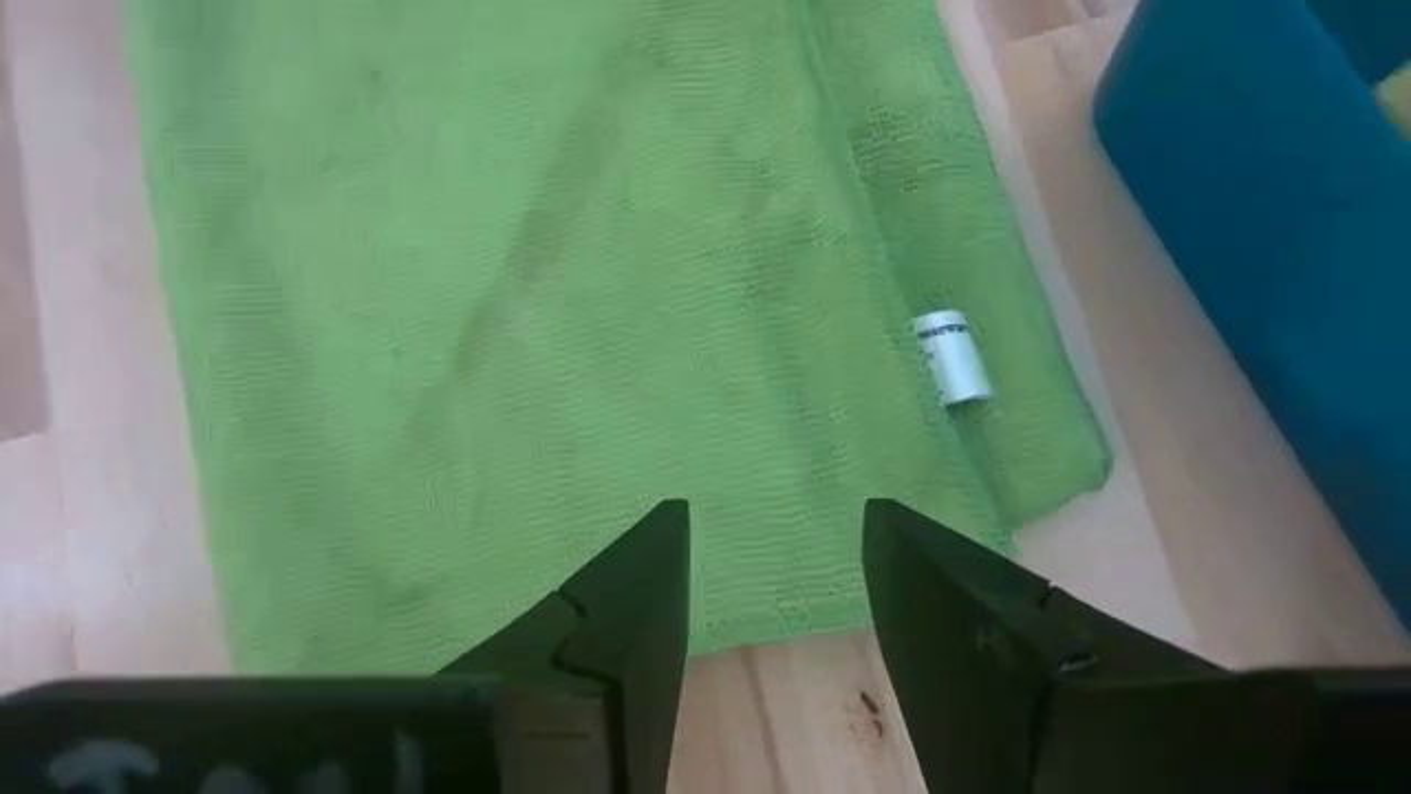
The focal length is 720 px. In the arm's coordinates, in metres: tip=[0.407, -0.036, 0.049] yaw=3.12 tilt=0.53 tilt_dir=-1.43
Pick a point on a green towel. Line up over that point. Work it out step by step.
Green towel: pixel (565, 230)
Where the gripper would land: (776, 519)
Offset right in the image ~ -0.053 m
Offset up in the image ~ 0.074 m
Image right, in the arm's axes = (cos(yaw), sin(yaw)) = (cos(3.12), sin(3.12)) = (-1.000, 0.022)
Image up, in the arm's axes = (-sin(yaw), cos(yaw)) = (-0.022, -1.000)
Move = offset right * image right + offset up * image up = -0.053 * (-1.000, 0.022) + 0.074 * (-0.022, -1.000) = (0.051, -0.075) m
New position = tip + move = (0.407, -0.036) + (0.051, -0.075) = (0.458, -0.111) m
Length of the move = sqrt(0.051**2 + (-0.075)**2) = 0.091 m
Lined up before the move (within 0.02 m)? 0.091 >= 0.02, so no
